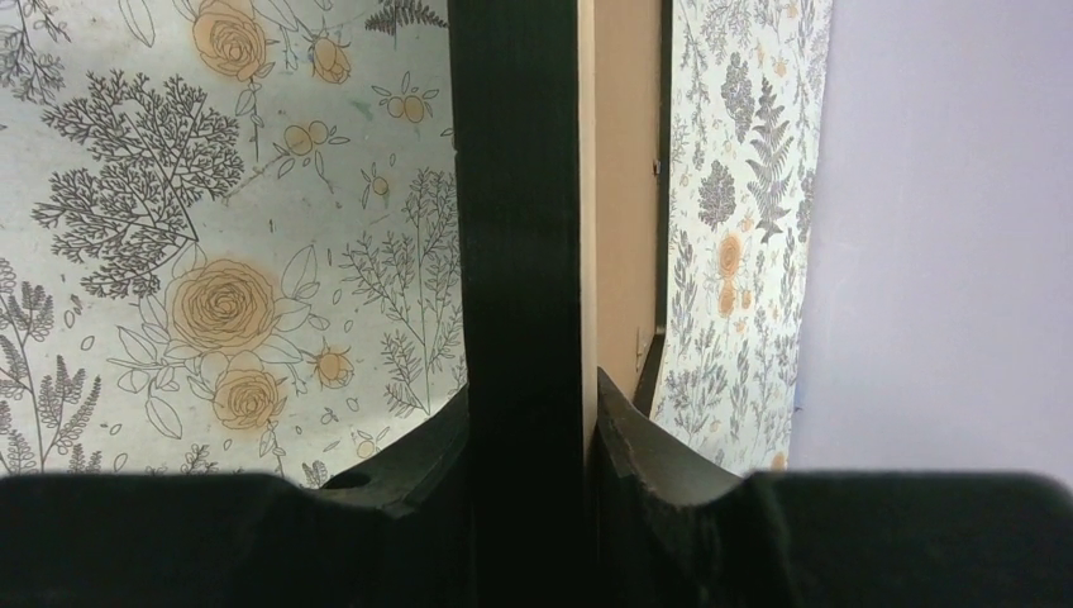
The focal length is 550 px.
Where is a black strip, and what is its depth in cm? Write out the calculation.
Location: (511, 37)
Edge pixels: (463, 304), (580, 300)
Apparent size = √((580 − 463)² + (304 − 300)²) = 117 px
Physical size ≈ 1.9 cm
Distance = focal length × physical size / apparent size = 550 × 1.9 / 117 = 8.9 cm
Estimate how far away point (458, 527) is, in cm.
8.2
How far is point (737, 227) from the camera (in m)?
0.503
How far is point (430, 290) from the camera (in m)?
0.292
